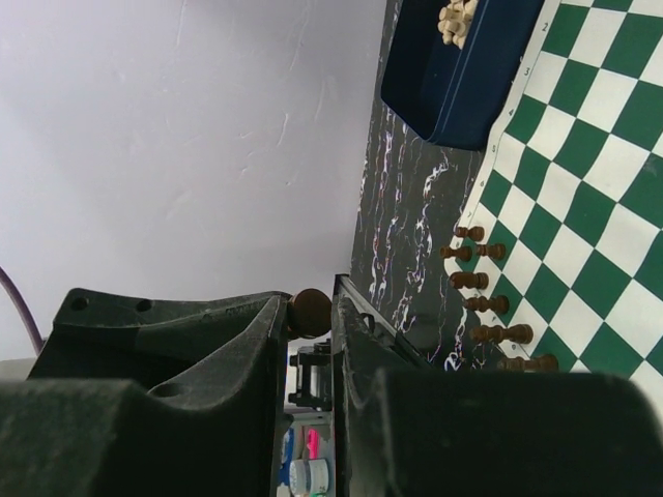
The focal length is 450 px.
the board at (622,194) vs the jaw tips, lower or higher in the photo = higher
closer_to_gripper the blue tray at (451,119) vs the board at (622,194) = board
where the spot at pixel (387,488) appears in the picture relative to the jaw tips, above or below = below
